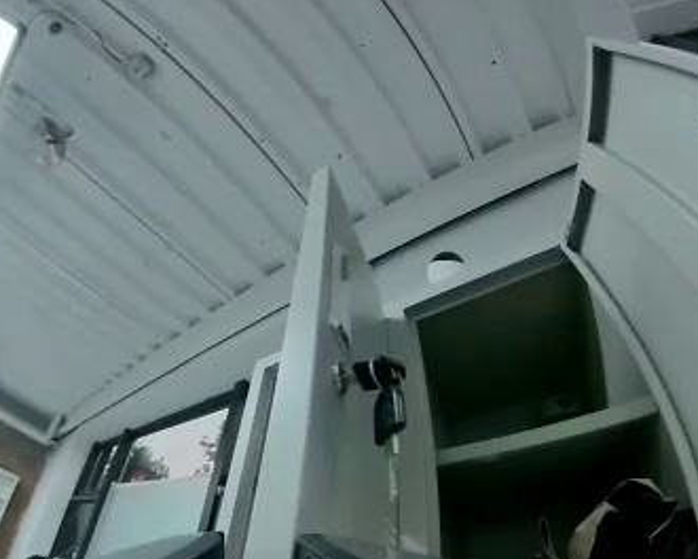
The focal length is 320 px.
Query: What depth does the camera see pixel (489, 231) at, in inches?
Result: 51.7 in.
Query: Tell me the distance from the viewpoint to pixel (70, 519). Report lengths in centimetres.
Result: 186.1 cm.
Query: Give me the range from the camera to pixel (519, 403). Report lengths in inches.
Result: 24.0 in.
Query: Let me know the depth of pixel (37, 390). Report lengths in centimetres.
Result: 254.0 cm.
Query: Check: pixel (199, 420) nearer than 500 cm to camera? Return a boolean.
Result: True
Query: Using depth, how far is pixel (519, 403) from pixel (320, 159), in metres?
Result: 1.228 m.
